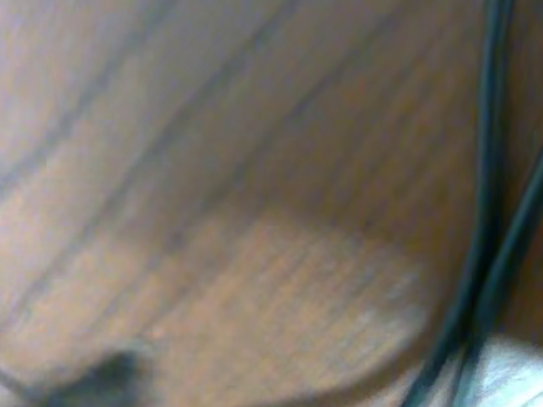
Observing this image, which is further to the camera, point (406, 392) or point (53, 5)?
point (53, 5)

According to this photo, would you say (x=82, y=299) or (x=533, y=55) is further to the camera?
(x=82, y=299)

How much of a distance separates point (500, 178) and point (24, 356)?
0.453 feet

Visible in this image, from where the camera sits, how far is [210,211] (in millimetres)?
123

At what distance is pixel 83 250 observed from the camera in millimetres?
143

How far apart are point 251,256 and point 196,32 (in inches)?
1.91

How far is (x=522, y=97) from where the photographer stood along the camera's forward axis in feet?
0.287

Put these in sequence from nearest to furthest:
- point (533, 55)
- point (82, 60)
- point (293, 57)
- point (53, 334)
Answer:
1. point (533, 55)
2. point (293, 57)
3. point (82, 60)
4. point (53, 334)

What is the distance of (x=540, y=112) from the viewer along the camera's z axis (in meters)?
0.086

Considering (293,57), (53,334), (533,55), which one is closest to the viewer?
(533,55)

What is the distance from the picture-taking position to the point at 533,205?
0.090m

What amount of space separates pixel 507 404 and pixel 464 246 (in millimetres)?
33

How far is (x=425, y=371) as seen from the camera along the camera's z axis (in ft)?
0.348

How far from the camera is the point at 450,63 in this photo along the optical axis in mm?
92

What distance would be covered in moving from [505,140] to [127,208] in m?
0.087

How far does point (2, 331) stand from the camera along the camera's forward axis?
6.47 inches

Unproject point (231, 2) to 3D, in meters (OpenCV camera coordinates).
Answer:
(-0.007, -0.040, 0.110)

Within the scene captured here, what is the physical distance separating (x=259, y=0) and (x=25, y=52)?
63 millimetres

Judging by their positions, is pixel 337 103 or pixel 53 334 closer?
pixel 337 103

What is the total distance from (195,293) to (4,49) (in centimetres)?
7.5

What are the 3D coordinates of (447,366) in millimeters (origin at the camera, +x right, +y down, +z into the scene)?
(35, 33, 104)

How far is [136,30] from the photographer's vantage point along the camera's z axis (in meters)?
0.122

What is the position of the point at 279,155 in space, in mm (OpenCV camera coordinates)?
(2, -10, 112)
